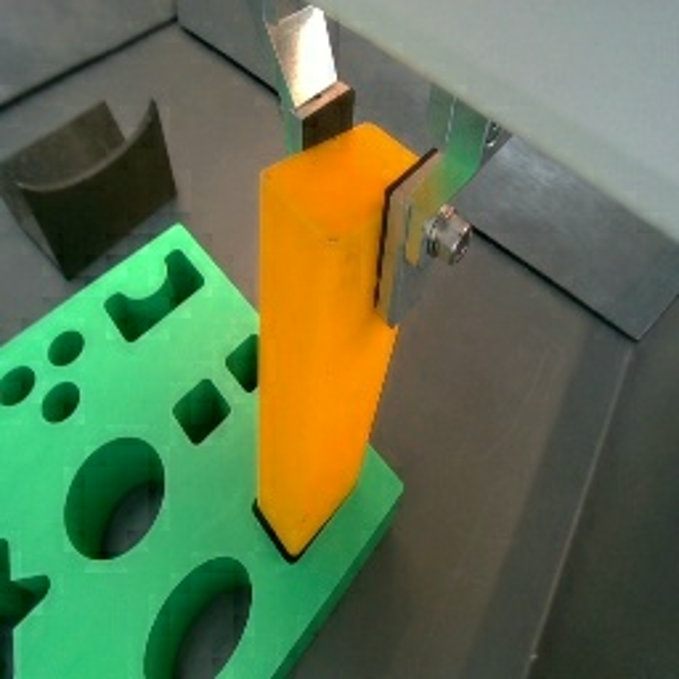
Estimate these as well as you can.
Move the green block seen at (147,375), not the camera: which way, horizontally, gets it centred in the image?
Right.

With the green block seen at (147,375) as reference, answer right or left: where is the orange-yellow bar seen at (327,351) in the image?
Right.

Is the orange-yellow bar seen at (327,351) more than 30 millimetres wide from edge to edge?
Yes.

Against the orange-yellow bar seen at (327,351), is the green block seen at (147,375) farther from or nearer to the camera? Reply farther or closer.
Farther.

